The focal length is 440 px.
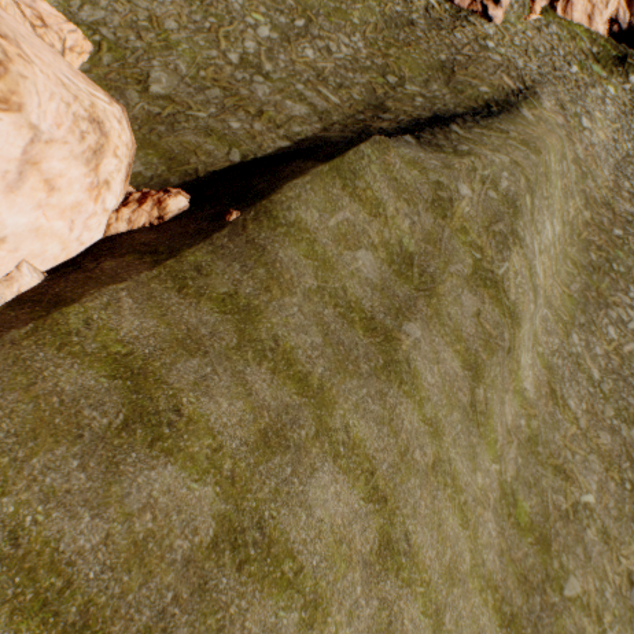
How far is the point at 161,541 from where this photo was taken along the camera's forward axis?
27.1 feet

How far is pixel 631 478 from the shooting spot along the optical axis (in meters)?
19.3

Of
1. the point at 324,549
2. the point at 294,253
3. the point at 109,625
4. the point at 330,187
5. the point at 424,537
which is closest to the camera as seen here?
the point at 109,625

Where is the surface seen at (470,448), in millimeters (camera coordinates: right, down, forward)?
(5161, 4442, 14364)

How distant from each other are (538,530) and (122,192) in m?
18.9

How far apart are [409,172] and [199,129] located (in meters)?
10.6

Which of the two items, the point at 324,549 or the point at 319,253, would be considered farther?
the point at 319,253

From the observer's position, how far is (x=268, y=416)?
10.5 metres

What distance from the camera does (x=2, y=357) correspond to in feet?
30.3

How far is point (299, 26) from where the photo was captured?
99.2 feet

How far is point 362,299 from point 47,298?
8.66 metres

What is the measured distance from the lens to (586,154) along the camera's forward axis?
111ft

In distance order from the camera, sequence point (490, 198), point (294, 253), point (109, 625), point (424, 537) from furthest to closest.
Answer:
1. point (490, 198)
2. point (294, 253)
3. point (424, 537)
4. point (109, 625)

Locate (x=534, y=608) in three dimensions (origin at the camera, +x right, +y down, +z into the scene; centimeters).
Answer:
(730, 981, 1392)

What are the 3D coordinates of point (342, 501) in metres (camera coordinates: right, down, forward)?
(0.62, 4.49, 10.36)

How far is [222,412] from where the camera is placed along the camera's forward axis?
32.5 feet

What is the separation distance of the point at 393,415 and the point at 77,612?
8.34 m

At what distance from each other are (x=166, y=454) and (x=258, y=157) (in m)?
15.9

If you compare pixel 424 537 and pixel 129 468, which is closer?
pixel 129 468

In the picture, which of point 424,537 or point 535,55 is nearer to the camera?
point 424,537

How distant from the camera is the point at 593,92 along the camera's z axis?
40514 mm

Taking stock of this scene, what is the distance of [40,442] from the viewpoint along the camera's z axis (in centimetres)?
835

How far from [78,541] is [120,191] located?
10.7 metres
